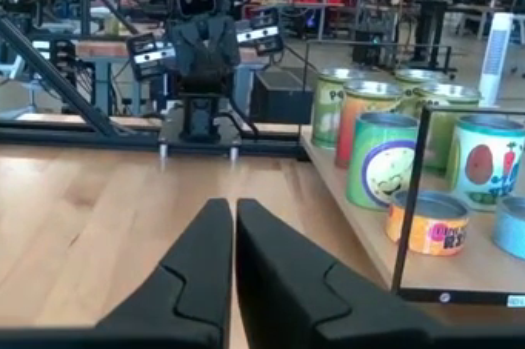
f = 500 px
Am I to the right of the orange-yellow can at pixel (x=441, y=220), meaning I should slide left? No
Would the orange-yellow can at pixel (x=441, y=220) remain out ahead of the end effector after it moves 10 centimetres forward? Yes
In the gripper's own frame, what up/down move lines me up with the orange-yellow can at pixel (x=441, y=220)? 14.7 centimetres down
